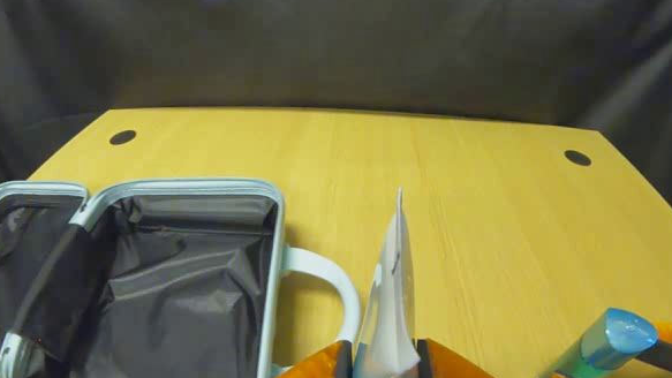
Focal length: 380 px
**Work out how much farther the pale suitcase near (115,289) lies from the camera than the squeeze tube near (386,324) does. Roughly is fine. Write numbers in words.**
twenty-two centimetres

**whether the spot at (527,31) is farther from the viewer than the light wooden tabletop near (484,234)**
yes

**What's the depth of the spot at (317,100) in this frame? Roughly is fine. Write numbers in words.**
sixty-seven centimetres

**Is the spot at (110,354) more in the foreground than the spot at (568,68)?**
yes

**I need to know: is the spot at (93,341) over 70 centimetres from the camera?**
no

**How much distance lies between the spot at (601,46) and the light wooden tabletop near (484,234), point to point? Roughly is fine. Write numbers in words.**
forty-nine centimetres

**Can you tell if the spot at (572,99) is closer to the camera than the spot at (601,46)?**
no

